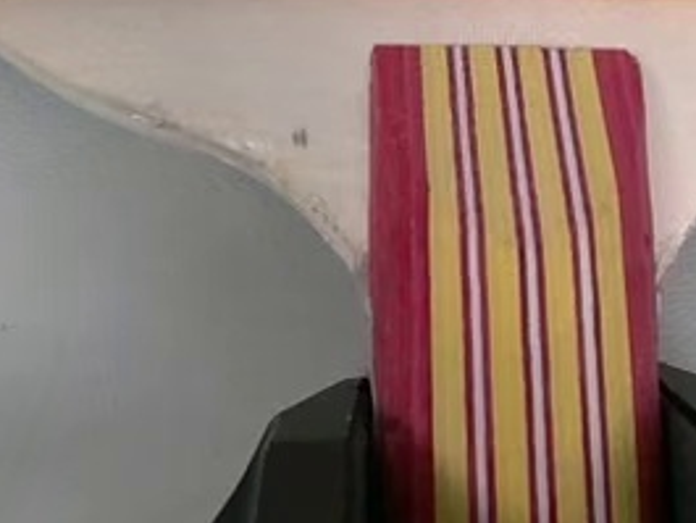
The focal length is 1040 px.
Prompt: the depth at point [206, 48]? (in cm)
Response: The depth of point [206, 48] is 10.4 cm.

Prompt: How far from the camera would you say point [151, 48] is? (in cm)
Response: The range from the camera to point [151, 48] is 10.4 cm.

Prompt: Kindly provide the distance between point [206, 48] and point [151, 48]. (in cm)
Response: Between point [206, 48] and point [151, 48], the distance is 0.5 cm.

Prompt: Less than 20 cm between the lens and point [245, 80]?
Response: yes

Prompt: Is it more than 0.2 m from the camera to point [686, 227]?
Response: no

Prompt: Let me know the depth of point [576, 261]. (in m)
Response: Point [576, 261] lies at roughly 0.087 m from the camera.

